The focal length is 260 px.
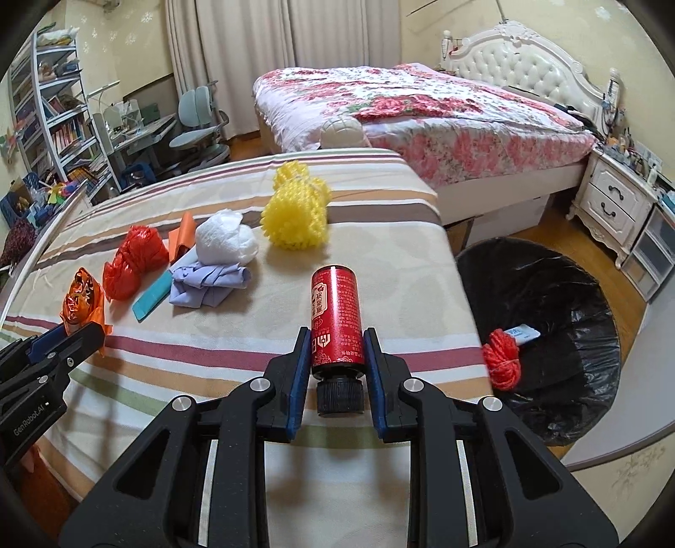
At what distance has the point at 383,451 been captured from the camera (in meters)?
0.104

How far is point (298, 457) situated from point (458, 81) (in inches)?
83.07

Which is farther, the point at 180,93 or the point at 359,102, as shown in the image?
the point at 180,93

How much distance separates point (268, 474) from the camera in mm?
96

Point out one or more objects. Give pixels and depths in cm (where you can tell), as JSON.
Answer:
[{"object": "red yarn ball", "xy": [502, 360], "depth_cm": 26.5}, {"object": "white wad", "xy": [225, 243], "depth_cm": 16.0}, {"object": "small blue-white packet", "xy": [523, 333], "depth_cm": 31.1}, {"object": "black-lined trash bin", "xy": [561, 337]}, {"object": "black cap", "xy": [340, 397], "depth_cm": 9.6}, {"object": "teal flat pack", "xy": [152, 295], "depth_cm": 17.7}]

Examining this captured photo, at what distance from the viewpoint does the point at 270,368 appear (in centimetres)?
9.0

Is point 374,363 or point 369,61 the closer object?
point 374,363

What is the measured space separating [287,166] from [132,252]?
0.512 feet

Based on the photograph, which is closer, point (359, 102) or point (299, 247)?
point (299, 247)

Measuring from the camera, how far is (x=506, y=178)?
774 millimetres

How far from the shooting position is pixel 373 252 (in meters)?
0.198

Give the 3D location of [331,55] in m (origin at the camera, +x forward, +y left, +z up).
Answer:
(2.056, 0.076, 2.310)

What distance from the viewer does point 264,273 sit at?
0.624ft

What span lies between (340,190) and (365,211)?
0.163ft

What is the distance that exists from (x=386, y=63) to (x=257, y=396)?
132.65 inches

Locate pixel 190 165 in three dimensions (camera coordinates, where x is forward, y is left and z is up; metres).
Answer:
(1.992, 1.373, 0.999)

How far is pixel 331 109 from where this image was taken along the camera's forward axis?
55.1cm

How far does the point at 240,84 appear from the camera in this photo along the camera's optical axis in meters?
1.987
